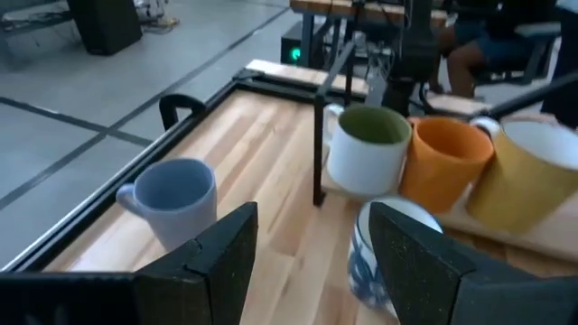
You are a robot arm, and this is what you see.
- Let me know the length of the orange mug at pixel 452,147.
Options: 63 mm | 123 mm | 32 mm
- 123 mm
